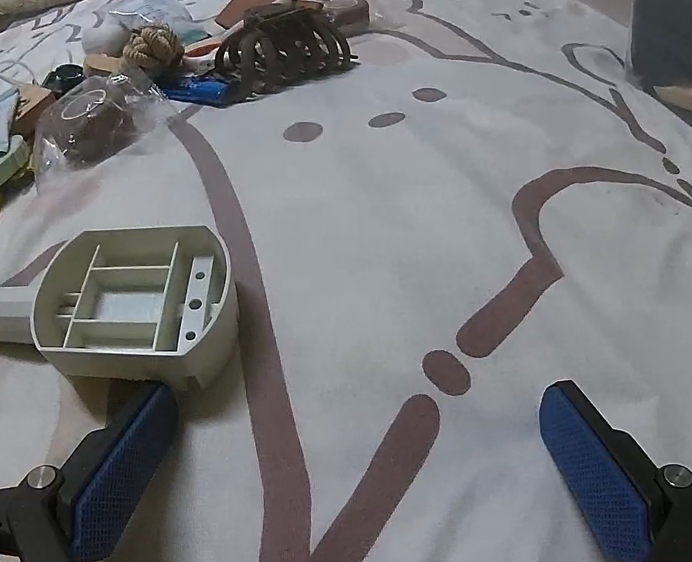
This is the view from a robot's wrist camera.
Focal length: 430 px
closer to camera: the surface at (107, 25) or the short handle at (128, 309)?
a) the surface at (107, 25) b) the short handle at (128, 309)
b)
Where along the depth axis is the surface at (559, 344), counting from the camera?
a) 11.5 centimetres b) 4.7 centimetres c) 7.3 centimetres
a)
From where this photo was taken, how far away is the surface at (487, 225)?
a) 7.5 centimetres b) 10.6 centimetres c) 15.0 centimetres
c)
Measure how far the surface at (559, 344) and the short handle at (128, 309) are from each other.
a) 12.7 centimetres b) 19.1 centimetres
a)
